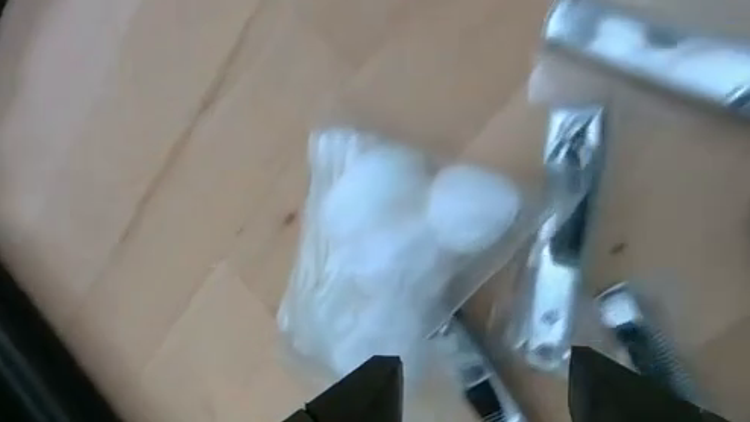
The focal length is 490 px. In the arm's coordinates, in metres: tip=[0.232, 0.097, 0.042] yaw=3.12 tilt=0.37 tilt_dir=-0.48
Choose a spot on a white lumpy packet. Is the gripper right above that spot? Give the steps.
White lumpy packet: at (390, 258)
Going straight down, the gripper lands at: (522, 311)
Gap right in the image ≈ -0.041 m
Gap up in the image ≈ 0.016 m
Image right, in the arm's axes = (cos(yaw), sin(yaw)) = (cos(3.12), sin(3.12)) = (-1.000, 0.022)
Image up, in the arm's axes = (-sin(yaw), cos(yaw)) = (-0.022, -1.000)
Move = gap right × image right + gap up × image up = -0.041 × (-1.000, 0.022) + 0.016 × (-0.022, -1.000) = (0.041, -0.017) m
New position = tip + move = (0.232, 0.097) + (0.041, -0.017) = (0.273, 0.080) m
Distance to move = √(0.041² + (-0.017)²) = 0.044 m
Lined up (within 0.02 m)? 0.044 ≥ 0.02, so no
